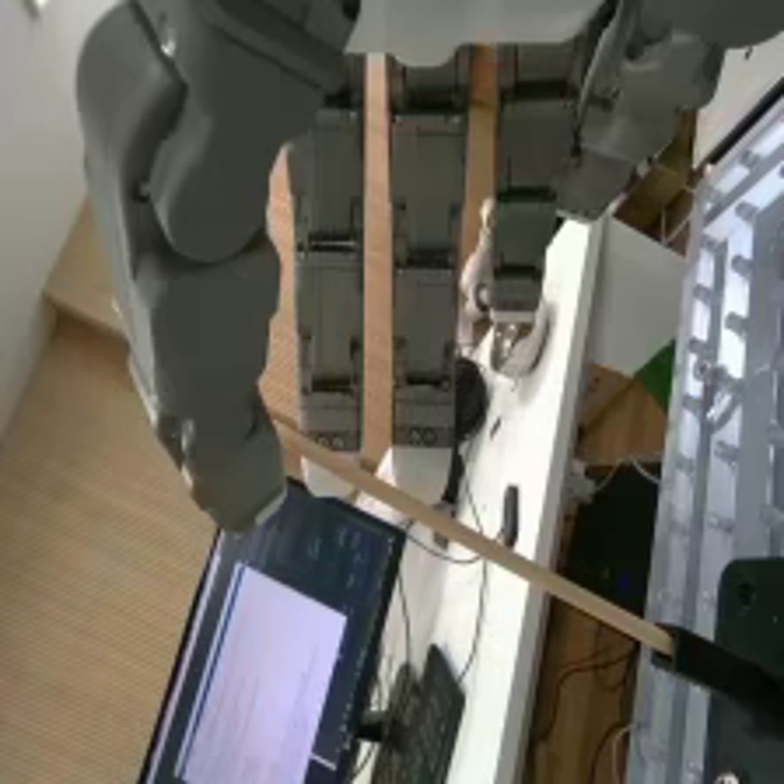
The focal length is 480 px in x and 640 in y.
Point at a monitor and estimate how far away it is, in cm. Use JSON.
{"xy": [274, 666], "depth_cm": 81.6}
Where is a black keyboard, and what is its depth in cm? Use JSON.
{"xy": [428, 715], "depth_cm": 66.2}
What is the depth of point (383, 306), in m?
2.695
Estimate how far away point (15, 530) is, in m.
2.328
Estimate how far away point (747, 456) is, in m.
0.210
